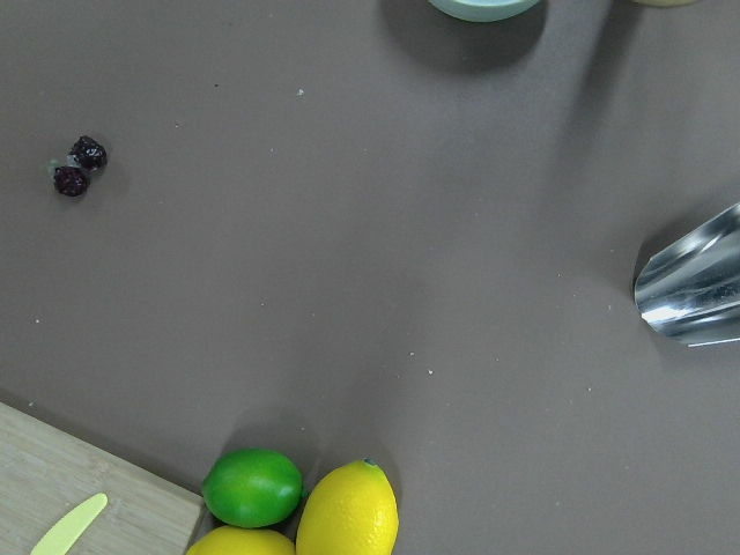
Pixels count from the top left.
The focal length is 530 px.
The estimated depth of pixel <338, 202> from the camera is 43 cm.
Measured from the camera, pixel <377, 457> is 41 cm away.
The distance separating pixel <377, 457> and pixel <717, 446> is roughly 25 cm.
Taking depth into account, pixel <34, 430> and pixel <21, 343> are 7 cm apart.
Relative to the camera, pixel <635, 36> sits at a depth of 42 cm.
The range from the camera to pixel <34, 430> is 42 cm.
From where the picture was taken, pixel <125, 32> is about 45 cm away.
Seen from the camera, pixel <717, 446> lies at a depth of 39 cm.
